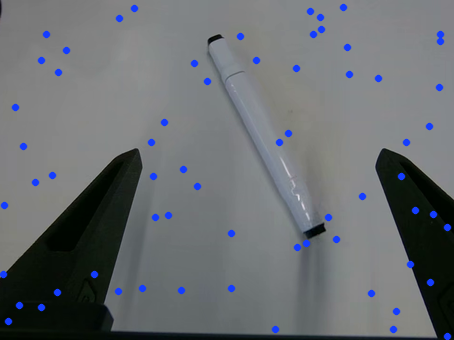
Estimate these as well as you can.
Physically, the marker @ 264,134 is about 16.0 cm in length.
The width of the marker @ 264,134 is 1.7 cm.
